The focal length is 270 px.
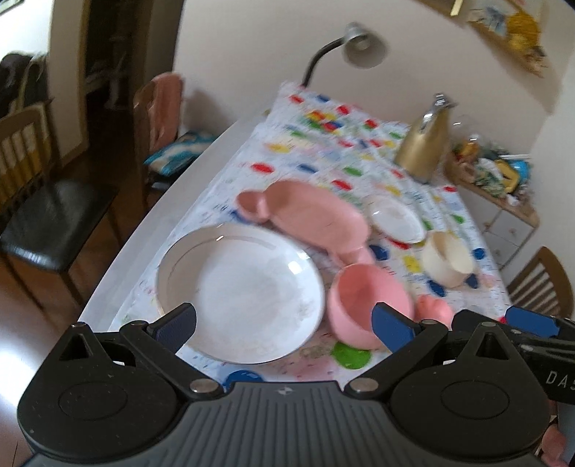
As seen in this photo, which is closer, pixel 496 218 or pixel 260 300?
pixel 260 300

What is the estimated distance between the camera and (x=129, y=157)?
5.726 ft

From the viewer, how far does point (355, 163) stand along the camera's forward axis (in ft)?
2.356

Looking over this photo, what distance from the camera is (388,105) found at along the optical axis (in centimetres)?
103.9

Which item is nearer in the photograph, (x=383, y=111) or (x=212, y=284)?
(x=212, y=284)

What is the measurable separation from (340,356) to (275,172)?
405 mm

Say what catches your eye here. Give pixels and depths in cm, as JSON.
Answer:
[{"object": "big white plate", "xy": [240, 292], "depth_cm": 34.3}]

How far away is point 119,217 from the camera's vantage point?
1.316 m

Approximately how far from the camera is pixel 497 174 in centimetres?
87.7

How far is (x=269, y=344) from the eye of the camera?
300 millimetres

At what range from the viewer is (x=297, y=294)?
347mm

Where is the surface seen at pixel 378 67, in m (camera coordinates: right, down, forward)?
(0.380, -0.695, 0.943)

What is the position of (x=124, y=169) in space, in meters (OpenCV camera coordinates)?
(-1.144, -0.458, 1.632)

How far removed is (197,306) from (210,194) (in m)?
0.229

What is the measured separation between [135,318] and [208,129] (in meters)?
1.145

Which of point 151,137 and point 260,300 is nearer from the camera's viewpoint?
point 260,300

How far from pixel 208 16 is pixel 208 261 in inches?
44.23

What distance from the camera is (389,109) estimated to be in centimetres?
105.0
